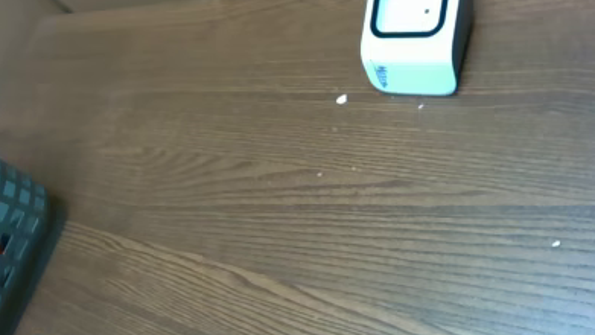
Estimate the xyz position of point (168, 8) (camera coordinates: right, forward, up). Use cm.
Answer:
(-20.6, 79.3, 25.3)

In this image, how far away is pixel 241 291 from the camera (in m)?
0.499

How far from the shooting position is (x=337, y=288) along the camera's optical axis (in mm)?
452

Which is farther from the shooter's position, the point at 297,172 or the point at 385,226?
the point at 297,172

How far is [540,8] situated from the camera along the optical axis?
18.81 inches

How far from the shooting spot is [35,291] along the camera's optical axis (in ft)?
2.133

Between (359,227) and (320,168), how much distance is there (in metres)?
0.084

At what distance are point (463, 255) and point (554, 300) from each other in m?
0.076

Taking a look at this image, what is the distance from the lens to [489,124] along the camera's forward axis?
17.78 inches

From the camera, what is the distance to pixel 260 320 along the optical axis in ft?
1.557

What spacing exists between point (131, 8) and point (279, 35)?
0.346m

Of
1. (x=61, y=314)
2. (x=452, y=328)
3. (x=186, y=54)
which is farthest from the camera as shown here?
(x=186, y=54)

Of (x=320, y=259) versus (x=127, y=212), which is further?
(x=127, y=212)

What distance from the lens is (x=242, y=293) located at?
49.7 centimetres

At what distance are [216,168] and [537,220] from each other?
1.153 ft

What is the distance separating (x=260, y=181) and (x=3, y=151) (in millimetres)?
560

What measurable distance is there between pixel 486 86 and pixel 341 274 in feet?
0.736

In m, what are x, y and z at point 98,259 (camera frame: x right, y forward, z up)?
(-0.253, 0.619, -0.117)

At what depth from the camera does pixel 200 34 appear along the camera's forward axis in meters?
0.720

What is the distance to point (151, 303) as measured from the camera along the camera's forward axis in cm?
54.7

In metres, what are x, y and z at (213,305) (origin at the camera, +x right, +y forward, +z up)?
(-0.087, 0.508, -0.143)

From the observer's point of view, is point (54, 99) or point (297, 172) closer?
point (297, 172)

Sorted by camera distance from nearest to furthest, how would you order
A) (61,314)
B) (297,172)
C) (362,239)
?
(362,239), (297,172), (61,314)
